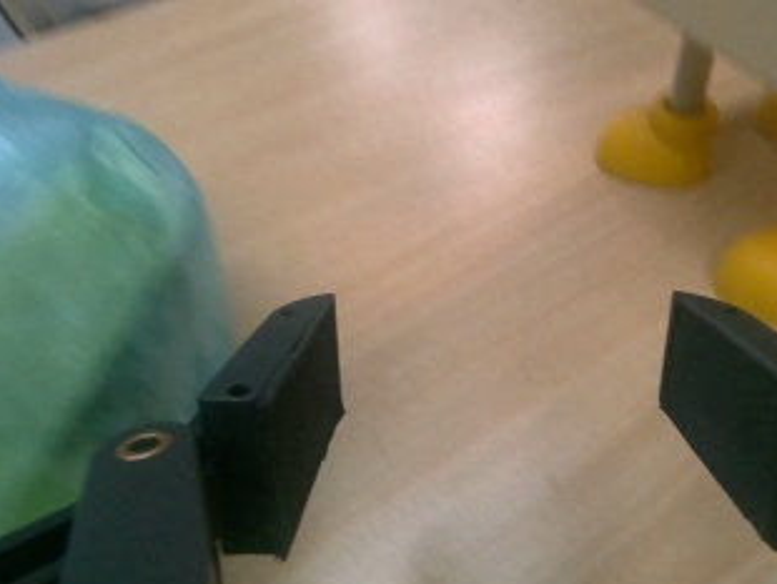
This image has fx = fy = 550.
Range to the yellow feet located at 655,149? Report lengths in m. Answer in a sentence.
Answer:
The z-distance from the camera to the yellow feet located at 655,149 is 0.219 m.
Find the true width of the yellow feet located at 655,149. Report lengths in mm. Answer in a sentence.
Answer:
Side to side, the width of the yellow feet located at 655,149 is about 44 mm.
